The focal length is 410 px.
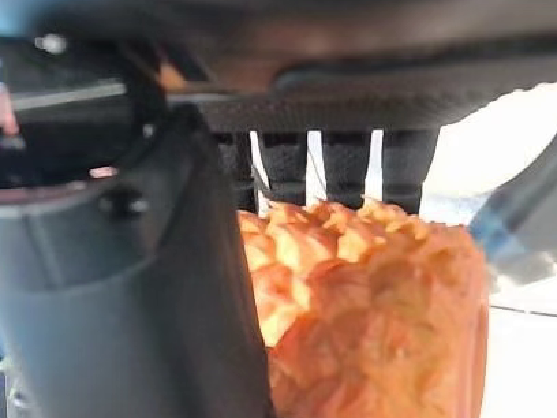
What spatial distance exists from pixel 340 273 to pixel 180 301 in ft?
0.184

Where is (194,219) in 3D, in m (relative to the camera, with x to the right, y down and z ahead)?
(-0.010, 0.001, 0.050)

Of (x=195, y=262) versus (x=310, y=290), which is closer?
(x=195, y=262)

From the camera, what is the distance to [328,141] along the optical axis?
134 millimetres

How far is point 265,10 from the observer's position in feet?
0.151

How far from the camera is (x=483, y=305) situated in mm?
108

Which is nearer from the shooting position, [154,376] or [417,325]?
[154,376]

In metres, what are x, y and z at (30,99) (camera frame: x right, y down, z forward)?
(-0.029, -0.013, 0.051)

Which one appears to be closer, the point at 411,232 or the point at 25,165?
the point at 25,165

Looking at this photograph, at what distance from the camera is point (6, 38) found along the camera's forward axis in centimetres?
4.9

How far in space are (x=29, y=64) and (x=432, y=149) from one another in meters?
0.104

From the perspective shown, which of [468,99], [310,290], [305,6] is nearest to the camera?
[305,6]

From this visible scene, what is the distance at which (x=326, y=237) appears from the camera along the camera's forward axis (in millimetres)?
111

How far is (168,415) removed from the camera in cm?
5.3

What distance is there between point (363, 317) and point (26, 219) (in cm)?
7.1

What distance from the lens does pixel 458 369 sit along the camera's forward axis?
3.69 inches

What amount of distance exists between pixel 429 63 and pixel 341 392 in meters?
0.068

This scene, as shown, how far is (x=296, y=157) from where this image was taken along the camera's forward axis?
0.137 m

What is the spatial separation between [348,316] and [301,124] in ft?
0.146

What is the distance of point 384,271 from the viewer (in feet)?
0.327

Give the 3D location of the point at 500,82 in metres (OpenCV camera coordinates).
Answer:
(0.030, -0.017, 0.056)

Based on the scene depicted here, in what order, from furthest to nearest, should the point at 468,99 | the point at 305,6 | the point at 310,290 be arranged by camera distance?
1. the point at 310,290
2. the point at 468,99
3. the point at 305,6
